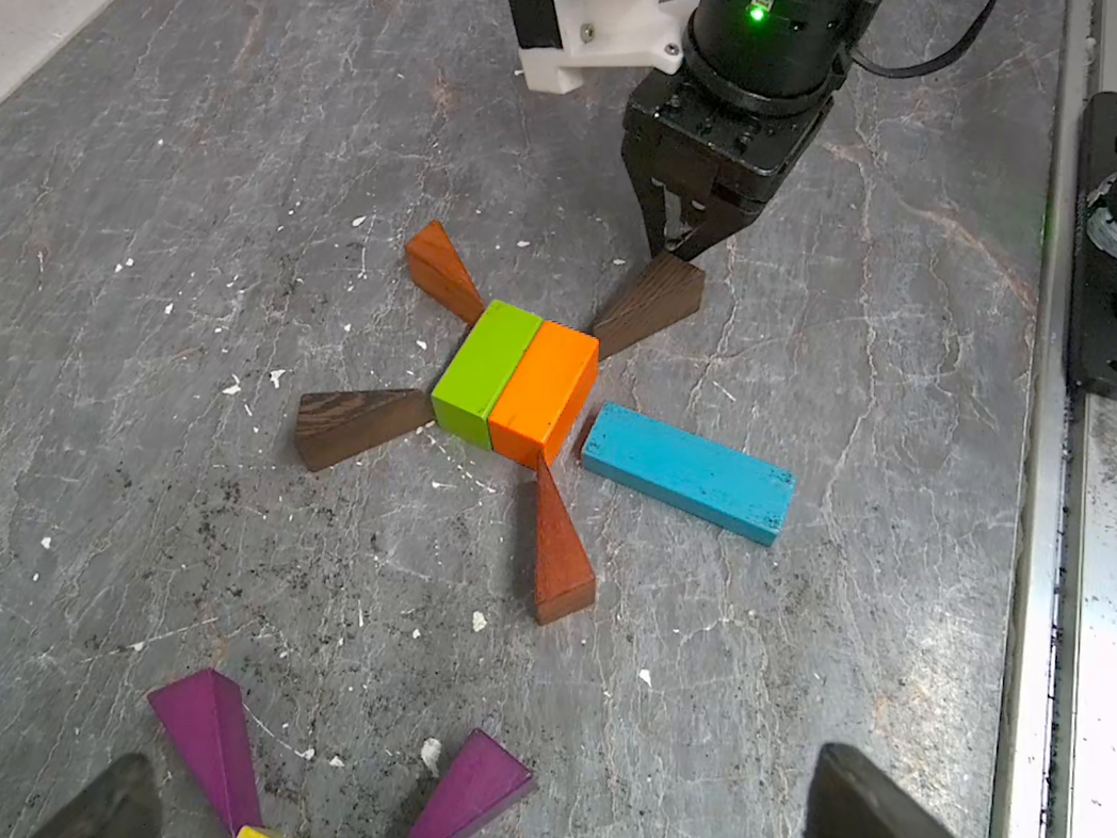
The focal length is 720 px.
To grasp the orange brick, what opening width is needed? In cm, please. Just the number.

3.5

